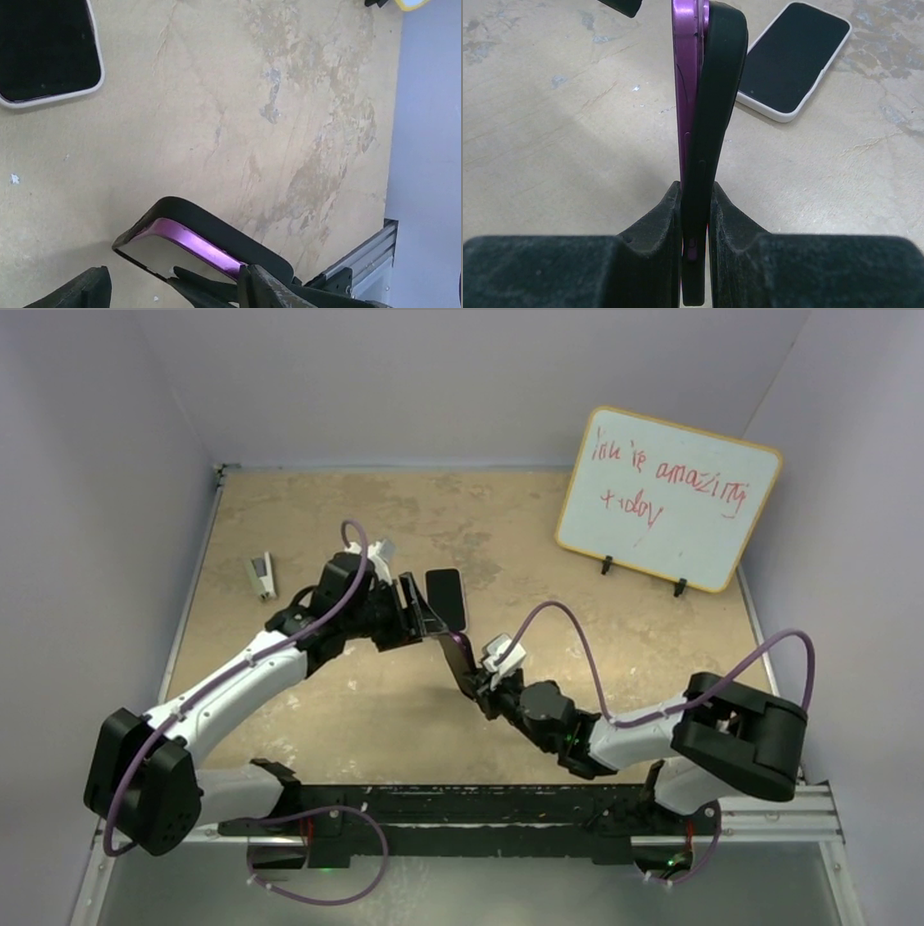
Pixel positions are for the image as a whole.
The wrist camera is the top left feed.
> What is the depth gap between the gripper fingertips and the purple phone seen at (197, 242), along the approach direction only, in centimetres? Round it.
1
